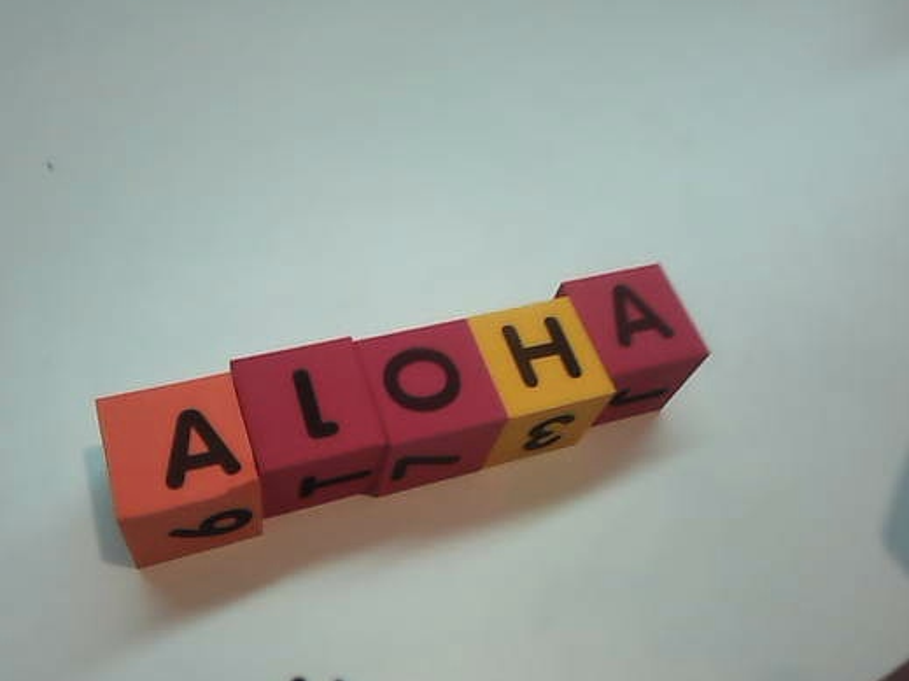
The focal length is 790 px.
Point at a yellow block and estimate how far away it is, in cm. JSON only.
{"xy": [556, 387], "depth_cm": 32.4}
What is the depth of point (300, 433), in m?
0.299
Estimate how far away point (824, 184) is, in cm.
47.7
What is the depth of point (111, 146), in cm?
41.9
